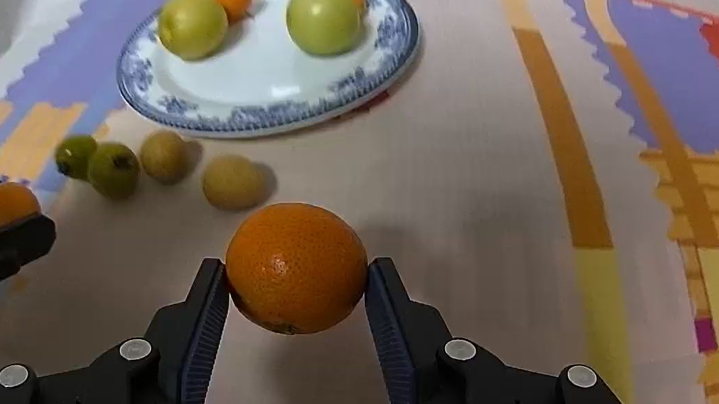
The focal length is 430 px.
Query: Out of the larger orange located at (296,266) and the green fruit located at (323,17), which is bigger in real life?
Result: green fruit
Query: From the larger orange located at (296,266), in which camera directions and by how much does the plate located at (261,86) lie? Left/right, up/down, forward/back please. Report lengths in cm. Positive means right and up and forward.
Result: -2.2, 7.0, 16.3
Query: Is the plate located at (261,86) down or up from the green fruit located at (323,17) as it appears in the image?
Result: down
Query: In this wrist-camera image, is the green fruit located at (323,17) closer to the camera than the larger orange located at (296,266) or farther from it?
Result: farther
